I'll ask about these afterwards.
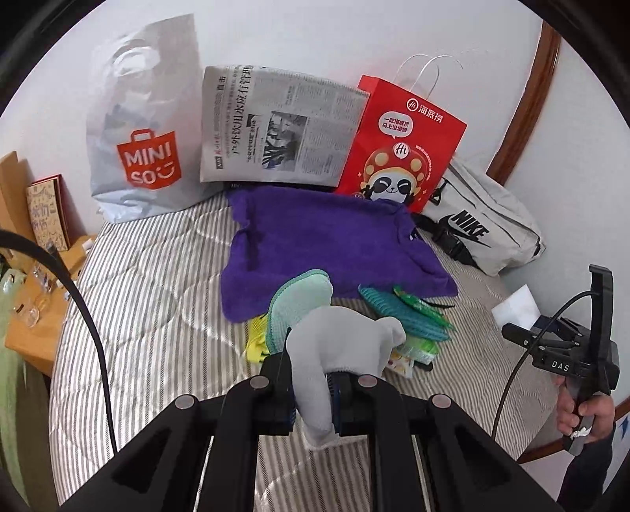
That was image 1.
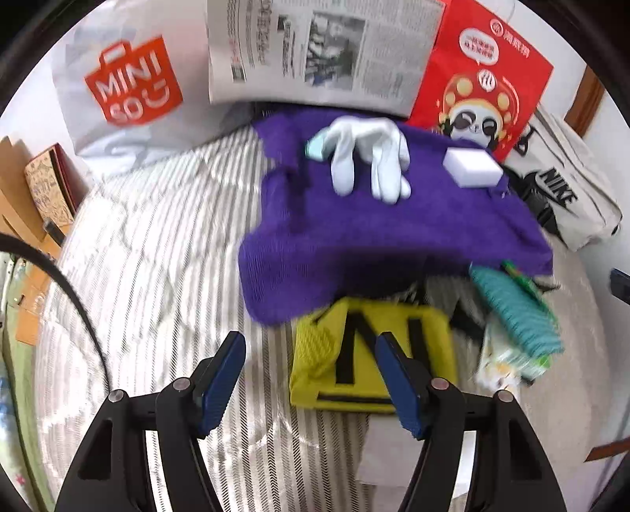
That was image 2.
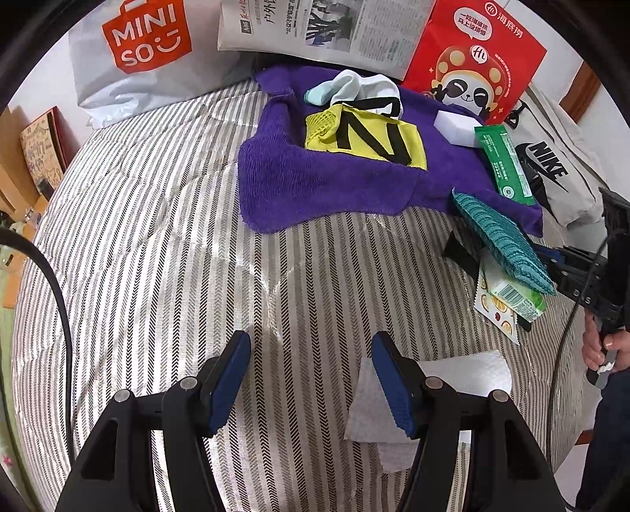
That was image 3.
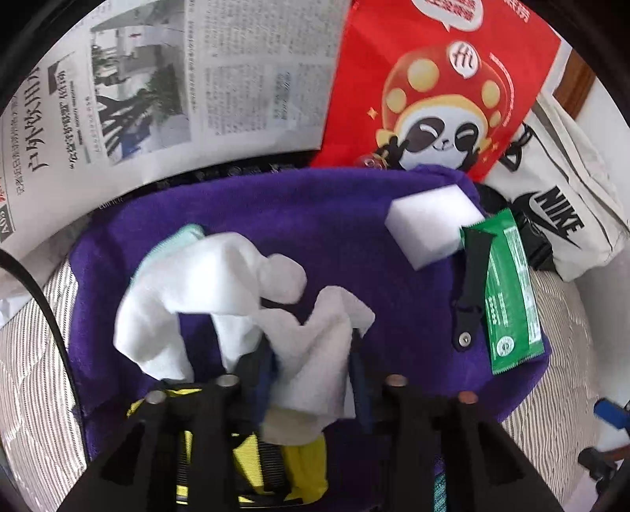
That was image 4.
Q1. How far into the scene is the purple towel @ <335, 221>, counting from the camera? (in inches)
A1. about 7.2 inches

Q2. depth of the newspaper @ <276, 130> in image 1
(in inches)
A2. about 13.4 inches

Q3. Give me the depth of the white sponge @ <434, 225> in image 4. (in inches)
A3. about 6.2 inches

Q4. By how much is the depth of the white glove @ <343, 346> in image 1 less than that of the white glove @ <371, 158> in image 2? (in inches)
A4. 4.7 inches

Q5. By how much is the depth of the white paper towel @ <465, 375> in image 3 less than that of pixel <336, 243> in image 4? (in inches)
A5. 2.0 inches

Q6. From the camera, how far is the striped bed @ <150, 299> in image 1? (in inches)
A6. about 9.8 inches

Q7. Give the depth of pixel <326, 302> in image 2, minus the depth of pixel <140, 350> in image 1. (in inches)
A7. -1.6 inches

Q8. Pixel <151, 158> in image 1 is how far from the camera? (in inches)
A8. about 9.4 inches

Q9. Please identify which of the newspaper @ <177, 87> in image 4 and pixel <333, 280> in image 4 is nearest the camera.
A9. the newspaper @ <177, 87> in image 4

